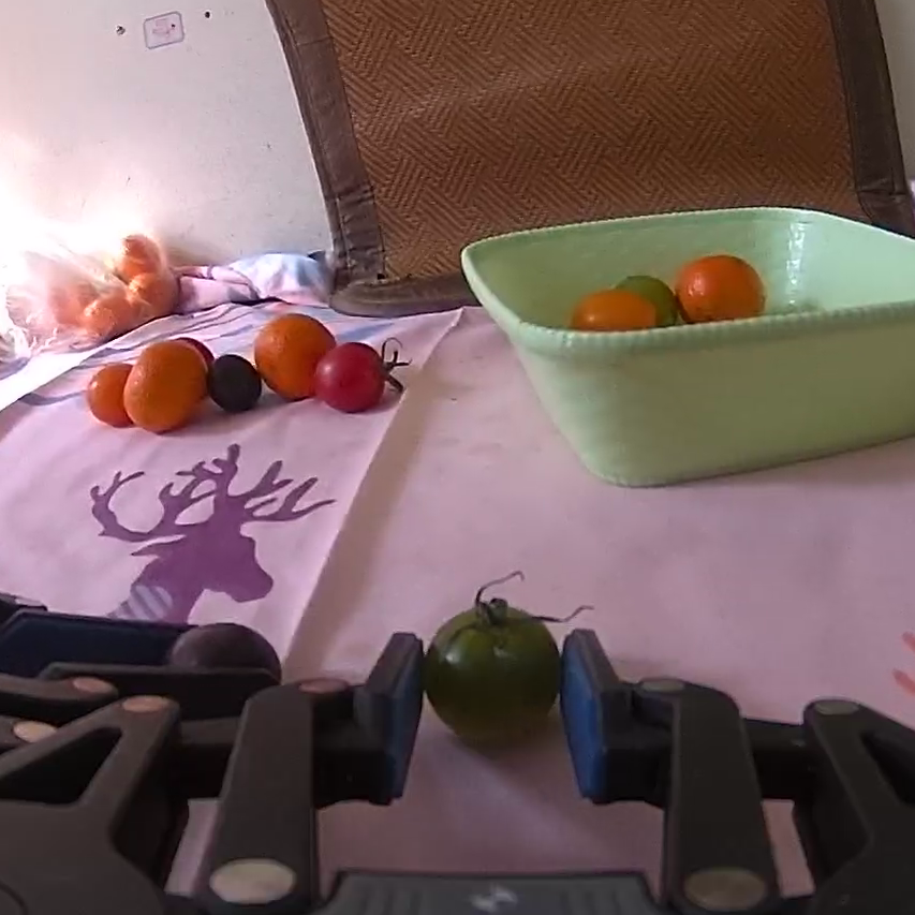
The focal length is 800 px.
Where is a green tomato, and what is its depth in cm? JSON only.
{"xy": [491, 664], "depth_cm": 13.6}
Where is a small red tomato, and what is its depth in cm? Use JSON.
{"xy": [348, 378], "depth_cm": 31.0}
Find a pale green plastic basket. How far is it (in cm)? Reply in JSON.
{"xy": [860, 364], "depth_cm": 21.3}
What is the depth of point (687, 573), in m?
0.199
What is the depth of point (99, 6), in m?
0.486
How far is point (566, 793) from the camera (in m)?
0.143
